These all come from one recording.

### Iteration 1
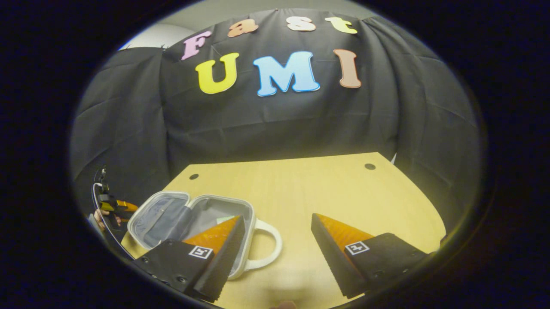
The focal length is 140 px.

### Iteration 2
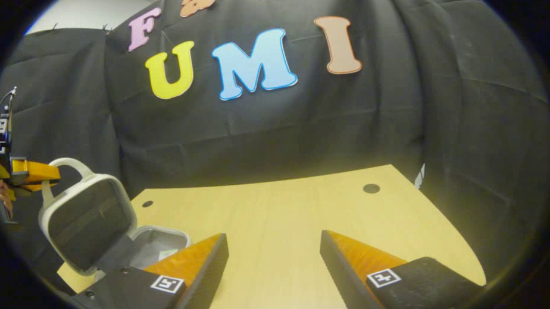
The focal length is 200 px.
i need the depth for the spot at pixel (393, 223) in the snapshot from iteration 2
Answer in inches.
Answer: ~14.6 in
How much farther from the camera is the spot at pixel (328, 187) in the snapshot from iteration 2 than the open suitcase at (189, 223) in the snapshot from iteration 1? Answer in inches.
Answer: 12.2 in
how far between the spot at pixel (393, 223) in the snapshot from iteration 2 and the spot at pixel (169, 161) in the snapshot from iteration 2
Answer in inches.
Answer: ~39.6 in
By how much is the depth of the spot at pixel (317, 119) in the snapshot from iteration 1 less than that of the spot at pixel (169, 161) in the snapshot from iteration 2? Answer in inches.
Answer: 7.3 in
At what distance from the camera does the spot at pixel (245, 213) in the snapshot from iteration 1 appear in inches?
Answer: ~14.0 in
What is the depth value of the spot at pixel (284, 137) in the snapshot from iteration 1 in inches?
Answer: ~30.2 in
